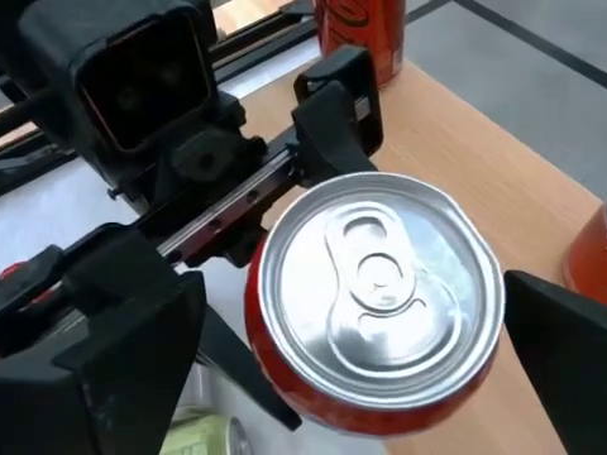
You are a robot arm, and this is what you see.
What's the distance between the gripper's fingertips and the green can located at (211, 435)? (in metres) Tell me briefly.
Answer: My estimate: 0.246 meters.
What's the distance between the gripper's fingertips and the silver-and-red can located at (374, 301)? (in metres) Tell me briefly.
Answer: My estimate: 0.019 meters.
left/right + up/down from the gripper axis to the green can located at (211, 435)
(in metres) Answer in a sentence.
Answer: It's 0.087 meters to the left and 0.190 meters down.
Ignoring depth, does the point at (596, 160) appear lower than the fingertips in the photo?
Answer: No.
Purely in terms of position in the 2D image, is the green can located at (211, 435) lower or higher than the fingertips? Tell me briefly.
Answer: The green can located at (211, 435) is lower in the 2D image.
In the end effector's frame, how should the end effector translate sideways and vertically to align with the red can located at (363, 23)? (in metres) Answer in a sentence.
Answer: Aligning the claw with the red can located at (363, 23) in gripper coordinates takes 0.021 meters to the right and 0.087 meters up.
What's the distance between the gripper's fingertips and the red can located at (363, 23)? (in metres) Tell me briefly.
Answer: My estimate: 0.229 meters.
